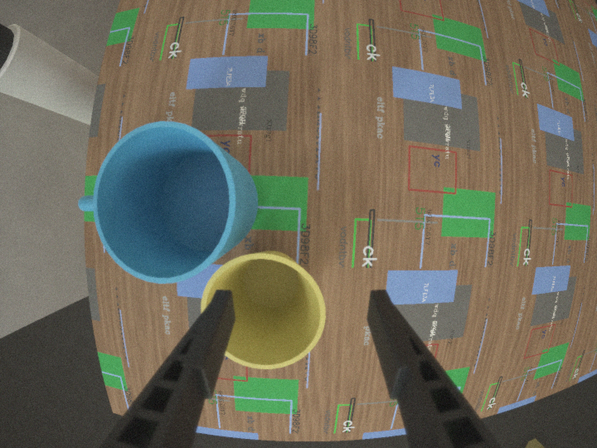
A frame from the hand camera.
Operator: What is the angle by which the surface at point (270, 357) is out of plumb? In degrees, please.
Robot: ~8°
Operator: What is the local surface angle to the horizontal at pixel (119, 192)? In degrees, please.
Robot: ~90°
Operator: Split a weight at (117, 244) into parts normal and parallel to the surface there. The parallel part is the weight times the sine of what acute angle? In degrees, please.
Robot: ~90°
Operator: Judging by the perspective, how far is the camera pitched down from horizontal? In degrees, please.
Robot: ~86°
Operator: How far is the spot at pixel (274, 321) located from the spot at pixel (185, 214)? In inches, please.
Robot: ~4.3 in
